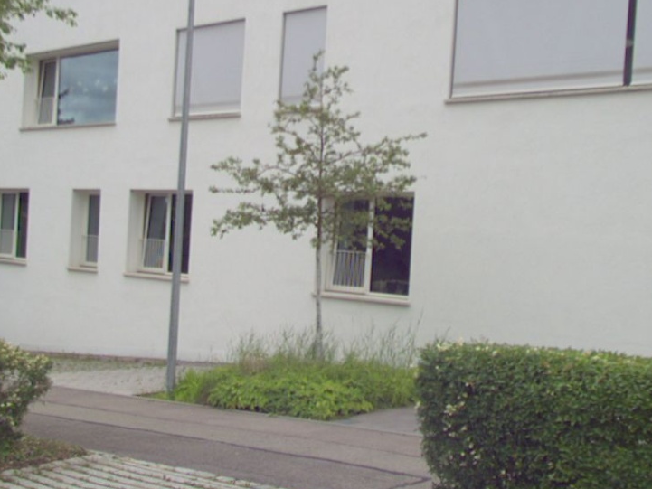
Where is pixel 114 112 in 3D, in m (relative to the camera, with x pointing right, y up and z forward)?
(-4.85, 2.93, 20.49)

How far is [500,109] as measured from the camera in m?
14.5

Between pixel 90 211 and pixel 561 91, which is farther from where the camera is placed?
pixel 90 211

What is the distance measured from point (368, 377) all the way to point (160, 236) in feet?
34.7

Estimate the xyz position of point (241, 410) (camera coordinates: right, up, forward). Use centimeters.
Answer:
(-105, -201, 1111)

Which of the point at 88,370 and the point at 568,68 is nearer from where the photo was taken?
the point at 568,68

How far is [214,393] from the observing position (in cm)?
1154

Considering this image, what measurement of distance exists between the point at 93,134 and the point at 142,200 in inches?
80.1

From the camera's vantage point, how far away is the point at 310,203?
47.1ft

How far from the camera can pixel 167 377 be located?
15.1 metres

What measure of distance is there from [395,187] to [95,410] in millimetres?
5325

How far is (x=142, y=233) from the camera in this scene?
20.4 m

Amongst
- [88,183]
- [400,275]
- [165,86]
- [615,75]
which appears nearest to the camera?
[615,75]

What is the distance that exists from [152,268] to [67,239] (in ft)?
9.29

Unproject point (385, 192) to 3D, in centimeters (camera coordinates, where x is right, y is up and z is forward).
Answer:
(85, 73, 1326)

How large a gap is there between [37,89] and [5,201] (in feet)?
10.7

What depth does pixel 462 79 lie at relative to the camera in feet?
49.3

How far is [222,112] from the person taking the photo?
1850cm

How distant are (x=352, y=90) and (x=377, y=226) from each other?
11.9ft

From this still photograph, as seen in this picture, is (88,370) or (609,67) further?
(88,370)

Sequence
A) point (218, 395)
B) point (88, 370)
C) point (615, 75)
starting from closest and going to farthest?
1. point (218, 395)
2. point (615, 75)
3. point (88, 370)

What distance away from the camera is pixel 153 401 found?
1176 cm

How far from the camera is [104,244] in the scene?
20589 millimetres
